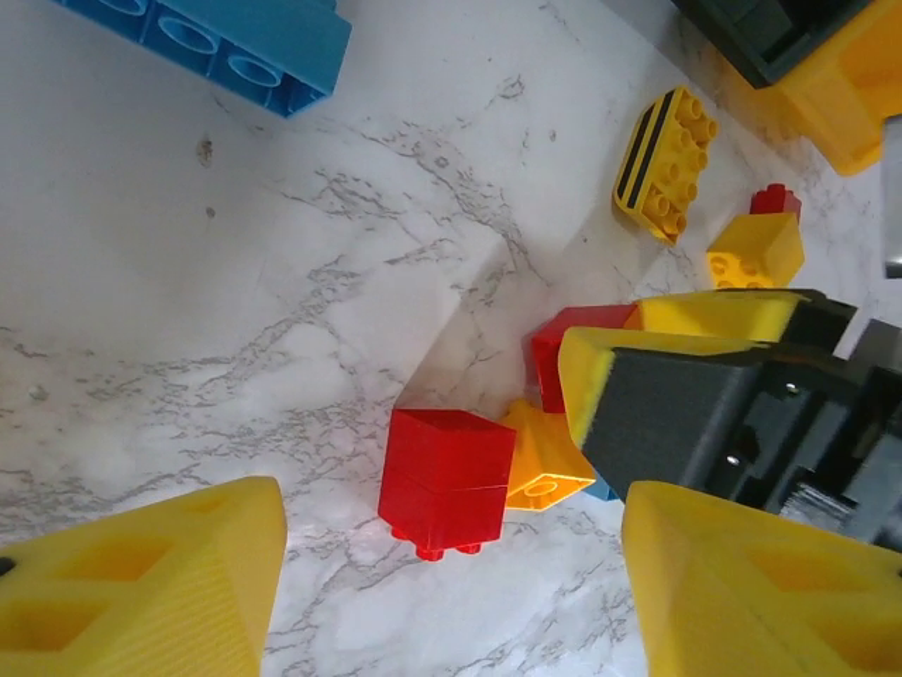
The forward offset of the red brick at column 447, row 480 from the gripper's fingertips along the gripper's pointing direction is 58 millimeters.
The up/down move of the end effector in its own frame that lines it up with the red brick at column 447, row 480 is 50 millimeters down.
